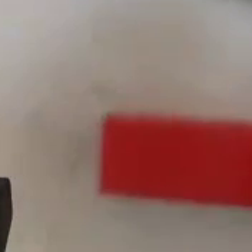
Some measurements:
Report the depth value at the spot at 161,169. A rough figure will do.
It's 15 centimetres away.
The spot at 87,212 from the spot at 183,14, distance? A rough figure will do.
Just about 8 centimetres.
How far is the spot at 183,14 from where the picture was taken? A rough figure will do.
I'd estimate 15 centimetres.
